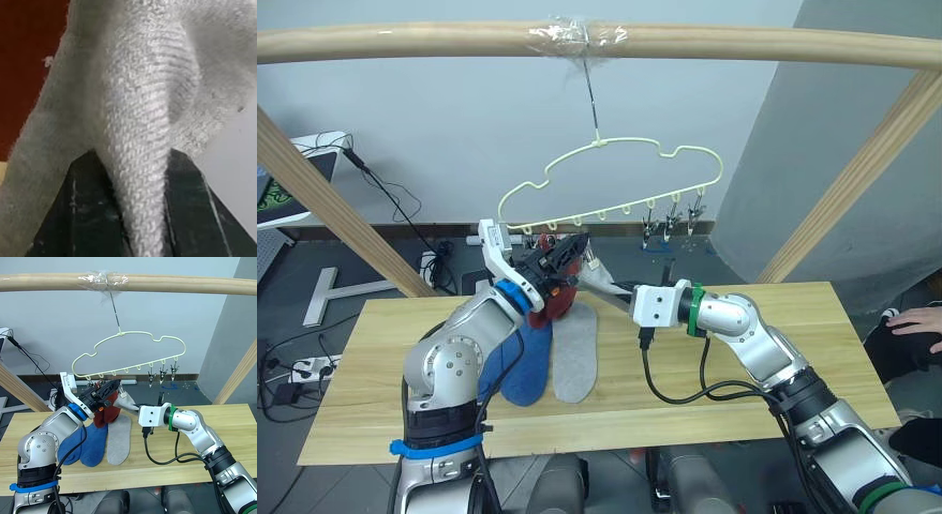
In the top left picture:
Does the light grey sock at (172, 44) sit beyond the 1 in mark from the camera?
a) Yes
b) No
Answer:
a) Yes
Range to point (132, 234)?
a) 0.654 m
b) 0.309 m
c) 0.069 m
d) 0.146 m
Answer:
c) 0.069 m
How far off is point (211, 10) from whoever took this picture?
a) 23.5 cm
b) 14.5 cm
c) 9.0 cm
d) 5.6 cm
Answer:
c) 9.0 cm
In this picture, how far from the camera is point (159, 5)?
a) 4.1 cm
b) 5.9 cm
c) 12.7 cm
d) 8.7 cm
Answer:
d) 8.7 cm
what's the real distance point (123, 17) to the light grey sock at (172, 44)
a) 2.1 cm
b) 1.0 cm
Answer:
b) 1.0 cm
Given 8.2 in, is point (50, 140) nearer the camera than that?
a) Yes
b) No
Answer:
a) Yes
